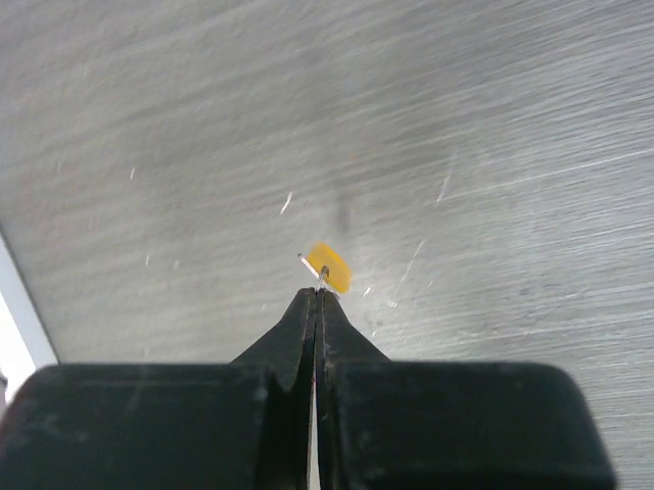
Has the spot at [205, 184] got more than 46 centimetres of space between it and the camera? Nope
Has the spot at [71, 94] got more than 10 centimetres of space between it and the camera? Yep
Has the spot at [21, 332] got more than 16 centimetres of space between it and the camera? Yep
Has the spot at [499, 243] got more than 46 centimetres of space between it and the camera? Nope
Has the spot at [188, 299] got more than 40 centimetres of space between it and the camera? Nope
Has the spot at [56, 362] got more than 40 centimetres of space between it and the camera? Nope
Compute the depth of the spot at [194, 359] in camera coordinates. About 28.6 centimetres.
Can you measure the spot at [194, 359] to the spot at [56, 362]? The distance is about 11.7 centimetres.
